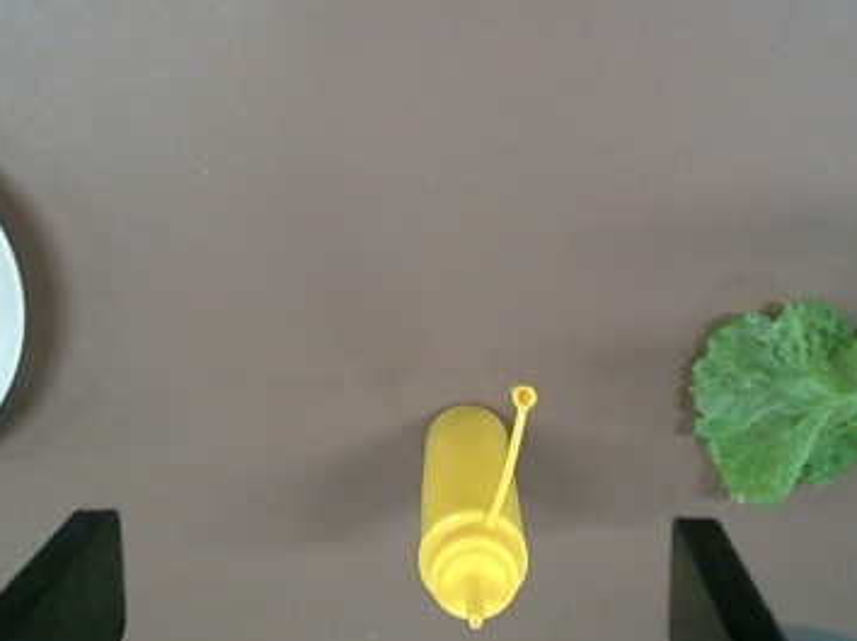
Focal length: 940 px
If we keep only the pixel columns to the left of the yellow squeeze bottle located at (473, 555)'s center, is the leaf's center kept?
no
Splitting the picture with one vertical line so the yellow squeeze bottle located at (473, 555) and the leaf land on different sides, which side gets the leaf: right or left?
right
